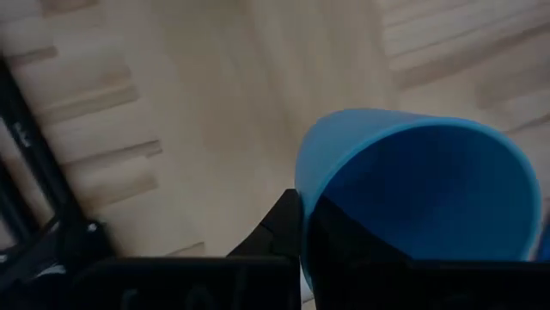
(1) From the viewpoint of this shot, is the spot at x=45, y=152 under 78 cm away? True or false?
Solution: true
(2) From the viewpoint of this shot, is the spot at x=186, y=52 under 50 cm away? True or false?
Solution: true
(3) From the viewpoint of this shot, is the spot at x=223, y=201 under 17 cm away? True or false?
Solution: false
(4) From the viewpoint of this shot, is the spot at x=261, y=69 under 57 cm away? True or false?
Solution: true
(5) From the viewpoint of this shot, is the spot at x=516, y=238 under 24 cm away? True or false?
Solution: true
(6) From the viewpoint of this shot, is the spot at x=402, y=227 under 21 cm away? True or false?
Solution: true
